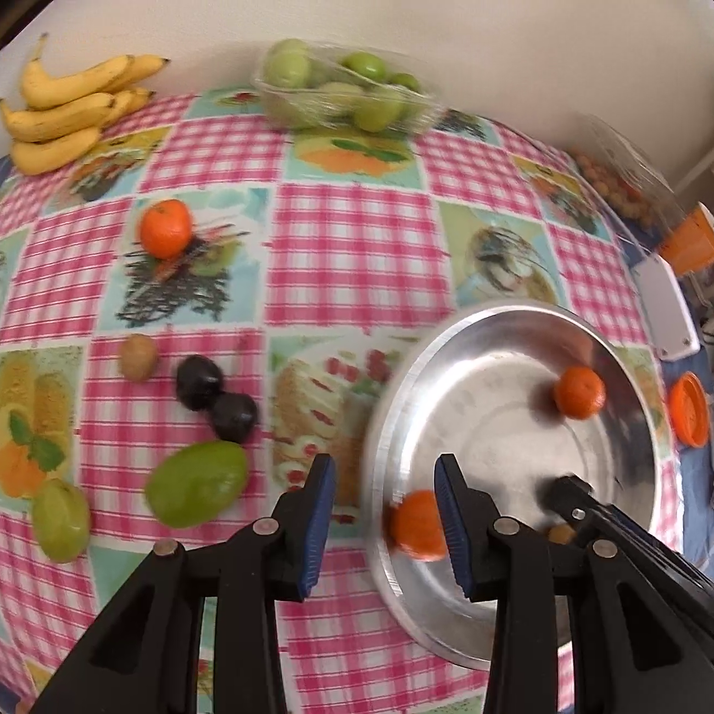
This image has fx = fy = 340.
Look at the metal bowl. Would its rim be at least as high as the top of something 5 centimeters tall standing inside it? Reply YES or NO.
NO.

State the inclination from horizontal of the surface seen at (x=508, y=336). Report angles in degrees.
53

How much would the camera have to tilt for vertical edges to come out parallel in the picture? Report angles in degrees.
68

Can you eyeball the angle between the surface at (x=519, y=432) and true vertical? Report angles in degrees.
89

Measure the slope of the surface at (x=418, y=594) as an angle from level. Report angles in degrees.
59

